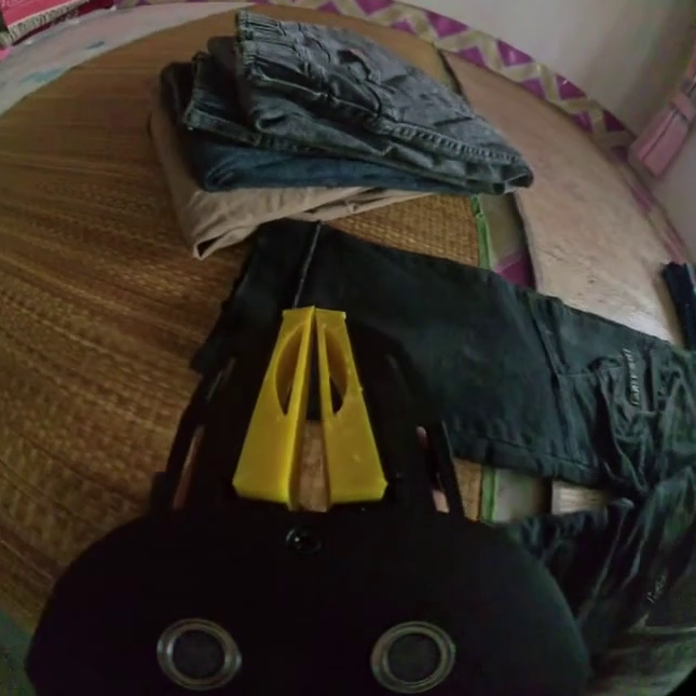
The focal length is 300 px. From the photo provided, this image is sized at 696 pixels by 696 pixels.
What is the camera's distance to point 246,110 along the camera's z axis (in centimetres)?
19.1

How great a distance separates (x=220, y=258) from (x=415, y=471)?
24.0 centimetres

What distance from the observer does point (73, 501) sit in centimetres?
14.2

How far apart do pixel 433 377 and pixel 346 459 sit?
0.186 m

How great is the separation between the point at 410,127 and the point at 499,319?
212 millimetres

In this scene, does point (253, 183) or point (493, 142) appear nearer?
point (253, 183)

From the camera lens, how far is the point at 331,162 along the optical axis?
0.846 ft

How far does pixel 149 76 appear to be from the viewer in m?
0.358

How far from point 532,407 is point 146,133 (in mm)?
565

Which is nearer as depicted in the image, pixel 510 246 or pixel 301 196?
pixel 301 196

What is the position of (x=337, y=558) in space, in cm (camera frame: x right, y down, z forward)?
(-0.1, 3.8, 4.9)

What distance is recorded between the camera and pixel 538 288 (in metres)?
0.357

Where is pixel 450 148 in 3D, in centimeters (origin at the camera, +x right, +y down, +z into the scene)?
(12.1, -21.8, 28.6)

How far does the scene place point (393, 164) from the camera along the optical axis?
11.20 inches

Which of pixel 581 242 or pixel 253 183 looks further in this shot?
pixel 581 242

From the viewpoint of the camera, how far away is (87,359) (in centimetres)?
18.1

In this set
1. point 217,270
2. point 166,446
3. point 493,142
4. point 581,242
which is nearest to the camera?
point 166,446

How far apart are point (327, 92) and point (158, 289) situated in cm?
22.2

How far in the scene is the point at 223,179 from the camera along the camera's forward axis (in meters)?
0.215

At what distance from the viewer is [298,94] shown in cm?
19.6

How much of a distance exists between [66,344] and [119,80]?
0.599m

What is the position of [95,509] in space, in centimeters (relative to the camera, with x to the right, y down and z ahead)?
(-16.4, 11.6, 14.6)

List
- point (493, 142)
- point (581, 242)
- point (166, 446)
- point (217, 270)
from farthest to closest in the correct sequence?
point (581, 242) → point (493, 142) → point (217, 270) → point (166, 446)
